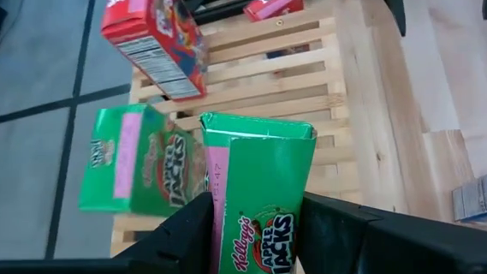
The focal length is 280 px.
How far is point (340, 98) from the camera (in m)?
0.261
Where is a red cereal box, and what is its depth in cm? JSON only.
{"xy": [149, 27], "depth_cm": 21.9}
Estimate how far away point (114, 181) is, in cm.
17.2
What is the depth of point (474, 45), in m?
0.386
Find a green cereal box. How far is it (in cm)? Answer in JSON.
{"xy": [145, 170], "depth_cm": 18.4}
